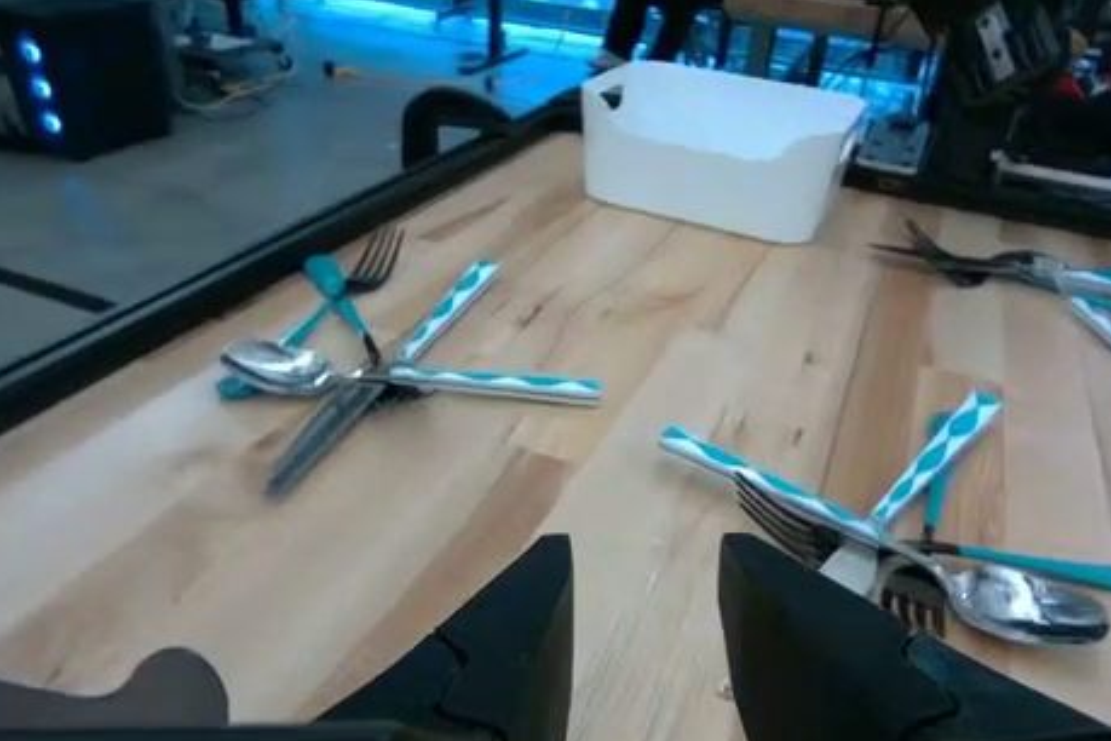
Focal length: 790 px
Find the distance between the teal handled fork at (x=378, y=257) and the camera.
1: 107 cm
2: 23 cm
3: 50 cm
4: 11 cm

3

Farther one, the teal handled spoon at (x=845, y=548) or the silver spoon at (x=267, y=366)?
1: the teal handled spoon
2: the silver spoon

2

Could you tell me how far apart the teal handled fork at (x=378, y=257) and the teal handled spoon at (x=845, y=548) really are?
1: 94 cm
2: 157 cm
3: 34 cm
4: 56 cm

3

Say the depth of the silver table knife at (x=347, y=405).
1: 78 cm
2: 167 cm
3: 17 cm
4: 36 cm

4

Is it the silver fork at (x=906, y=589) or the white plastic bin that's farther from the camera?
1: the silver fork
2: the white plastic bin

2

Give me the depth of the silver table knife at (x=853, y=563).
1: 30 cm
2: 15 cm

1

